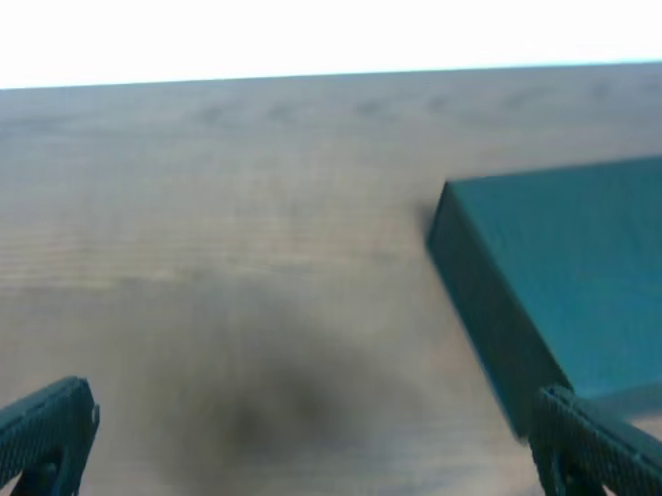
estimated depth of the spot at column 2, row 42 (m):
0.536
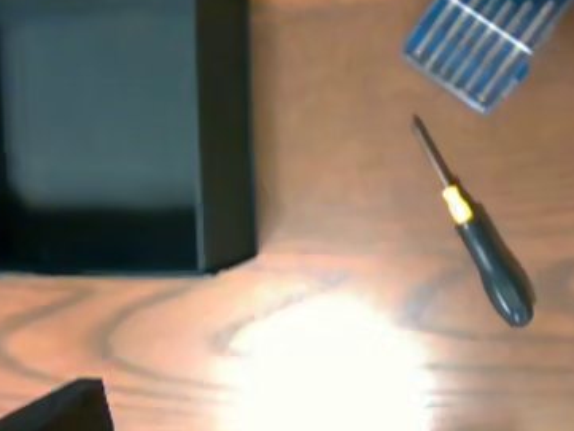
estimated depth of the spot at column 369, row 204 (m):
0.349
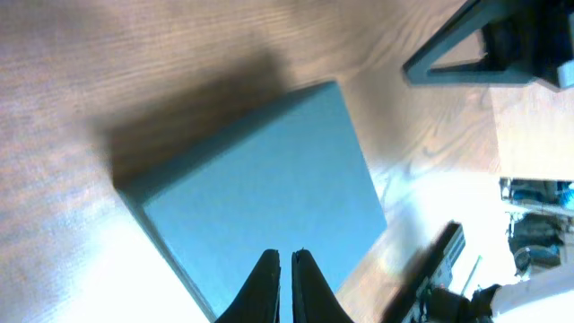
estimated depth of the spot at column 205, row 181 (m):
0.201
